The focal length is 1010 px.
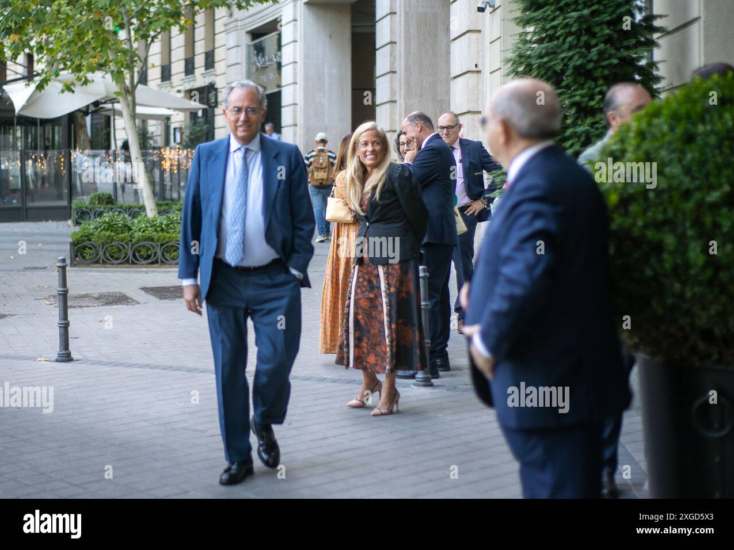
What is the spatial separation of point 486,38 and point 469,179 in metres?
5.06

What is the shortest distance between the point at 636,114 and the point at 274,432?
11.2 ft

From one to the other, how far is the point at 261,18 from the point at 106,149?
1135 cm

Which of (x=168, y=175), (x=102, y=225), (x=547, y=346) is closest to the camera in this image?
(x=547, y=346)

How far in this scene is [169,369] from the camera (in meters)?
8.71

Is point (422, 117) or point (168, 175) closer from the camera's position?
point (422, 117)

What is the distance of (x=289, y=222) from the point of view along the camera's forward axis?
550 centimetres

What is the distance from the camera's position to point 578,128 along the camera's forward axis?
7.34m

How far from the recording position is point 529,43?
25.9 feet

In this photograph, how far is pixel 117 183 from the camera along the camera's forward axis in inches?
1063

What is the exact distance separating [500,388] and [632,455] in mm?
2777

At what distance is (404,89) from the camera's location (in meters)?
19.6

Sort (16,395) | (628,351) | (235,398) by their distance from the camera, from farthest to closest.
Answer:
(16,395) > (235,398) > (628,351)

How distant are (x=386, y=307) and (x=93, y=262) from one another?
10.7 m

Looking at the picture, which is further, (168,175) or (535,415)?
(168,175)

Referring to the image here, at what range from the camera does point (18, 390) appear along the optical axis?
7785 mm

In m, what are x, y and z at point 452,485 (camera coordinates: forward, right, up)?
(5.26, 0.45, -1.10)

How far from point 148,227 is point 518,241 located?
14.3m

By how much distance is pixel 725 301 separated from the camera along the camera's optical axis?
11.7 ft

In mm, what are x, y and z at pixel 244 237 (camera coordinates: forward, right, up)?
(5360, -652, 200)

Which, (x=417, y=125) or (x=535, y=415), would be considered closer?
(x=535, y=415)

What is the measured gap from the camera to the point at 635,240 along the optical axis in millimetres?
3641

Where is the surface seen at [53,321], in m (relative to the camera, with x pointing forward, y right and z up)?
(11.38, -3.54, -0.52)
